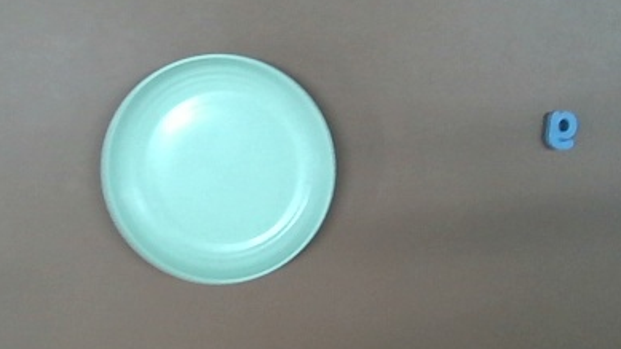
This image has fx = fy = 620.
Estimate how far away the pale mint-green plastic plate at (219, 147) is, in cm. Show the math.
Actual span ≈ 20.2 cm
Opposite edges: (101, 168), (334, 168)
Span in the image = 334 − 101 = 233 px
Distance from the camera = focal length × actual span ÷ span in the image = 620 × 20.2 ÷ 233 = 53.8 cm
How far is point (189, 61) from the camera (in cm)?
52.1
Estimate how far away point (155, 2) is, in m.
0.54
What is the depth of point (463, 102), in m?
0.55
